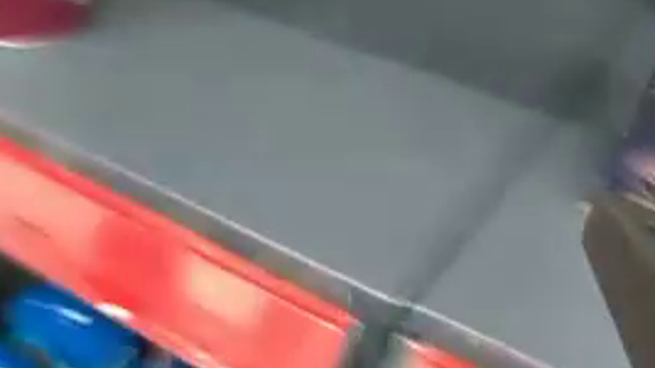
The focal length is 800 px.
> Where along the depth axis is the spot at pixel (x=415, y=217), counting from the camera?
About 279 mm
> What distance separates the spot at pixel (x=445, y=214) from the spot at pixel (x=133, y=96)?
About 131 mm
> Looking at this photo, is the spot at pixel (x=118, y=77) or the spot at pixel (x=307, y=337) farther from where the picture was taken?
The spot at pixel (x=118, y=77)
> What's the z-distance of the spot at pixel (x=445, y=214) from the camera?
About 283 mm
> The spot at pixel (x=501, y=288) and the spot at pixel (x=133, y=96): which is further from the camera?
The spot at pixel (x=133, y=96)
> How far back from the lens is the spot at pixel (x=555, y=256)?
About 271 mm
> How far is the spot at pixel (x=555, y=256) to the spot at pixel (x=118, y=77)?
About 183 mm
